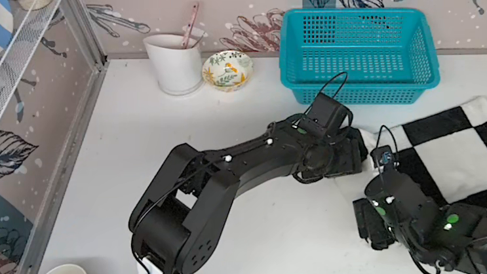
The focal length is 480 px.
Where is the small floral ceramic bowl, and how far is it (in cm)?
(228, 71), 119.3 cm
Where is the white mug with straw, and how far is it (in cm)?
(175, 57), 106.2 cm
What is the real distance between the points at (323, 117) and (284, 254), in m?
0.297
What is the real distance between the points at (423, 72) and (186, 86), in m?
0.562
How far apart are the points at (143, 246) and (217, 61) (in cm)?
66.7
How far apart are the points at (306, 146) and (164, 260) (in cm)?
26.2
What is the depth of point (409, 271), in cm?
87.7
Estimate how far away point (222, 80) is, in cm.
117.5
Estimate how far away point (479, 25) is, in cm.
124.6
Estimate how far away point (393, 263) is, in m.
0.890
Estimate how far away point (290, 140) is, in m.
0.715
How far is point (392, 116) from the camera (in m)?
1.108
